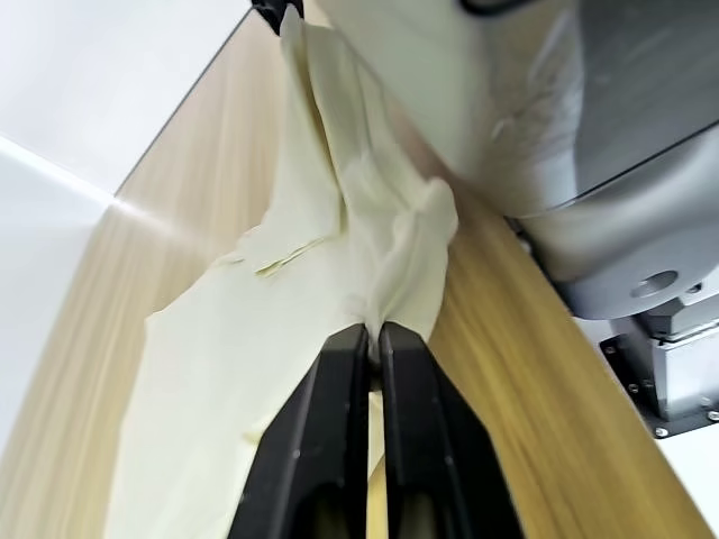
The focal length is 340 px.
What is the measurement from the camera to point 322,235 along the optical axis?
8.40 inches

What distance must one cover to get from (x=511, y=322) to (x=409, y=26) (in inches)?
4.77

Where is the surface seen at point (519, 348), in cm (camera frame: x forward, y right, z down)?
(15.0, 6.8, 2.5)

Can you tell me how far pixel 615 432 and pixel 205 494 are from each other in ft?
0.701

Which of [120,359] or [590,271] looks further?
[120,359]

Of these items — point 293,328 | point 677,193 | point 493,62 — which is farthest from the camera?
point 293,328

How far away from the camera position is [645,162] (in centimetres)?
11.0

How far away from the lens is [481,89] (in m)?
0.081

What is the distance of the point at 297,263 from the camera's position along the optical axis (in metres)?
0.227

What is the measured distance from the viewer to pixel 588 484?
120 millimetres

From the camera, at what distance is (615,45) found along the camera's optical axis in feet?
0.240

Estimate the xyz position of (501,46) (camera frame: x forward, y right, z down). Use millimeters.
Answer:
(67, 27, -48)

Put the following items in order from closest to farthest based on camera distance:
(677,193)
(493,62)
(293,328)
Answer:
(493,62) → (677,193) → (293,328)

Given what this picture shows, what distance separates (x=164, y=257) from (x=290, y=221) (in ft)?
0.933

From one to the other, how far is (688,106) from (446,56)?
0.072 meters

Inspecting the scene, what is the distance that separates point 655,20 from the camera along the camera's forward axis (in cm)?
6.9

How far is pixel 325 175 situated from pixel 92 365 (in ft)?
1.418

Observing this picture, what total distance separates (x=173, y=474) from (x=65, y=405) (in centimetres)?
34.1

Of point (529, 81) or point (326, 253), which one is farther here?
point (326, 253)

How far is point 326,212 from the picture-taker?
0.215 meters

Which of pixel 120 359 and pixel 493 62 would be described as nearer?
pixel 493 62

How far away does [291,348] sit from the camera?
20.2 centimetres

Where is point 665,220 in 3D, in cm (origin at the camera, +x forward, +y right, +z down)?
(14.2, 12.6, -3.0)
